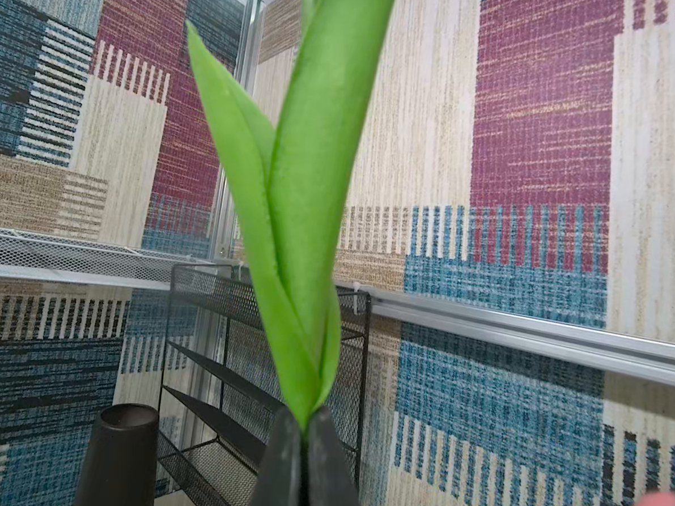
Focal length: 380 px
**Question:** Point to a dark cylinder, then give the depth in mm.
**Answer:** x=112, y=469, 413 mm

**Question:** Depth to point x=46, y=472, please.
**Answer:** The camera is 597 mm from point x=46, y=472.

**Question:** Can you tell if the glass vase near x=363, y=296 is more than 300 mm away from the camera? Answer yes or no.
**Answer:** I can't see the glass vase here.

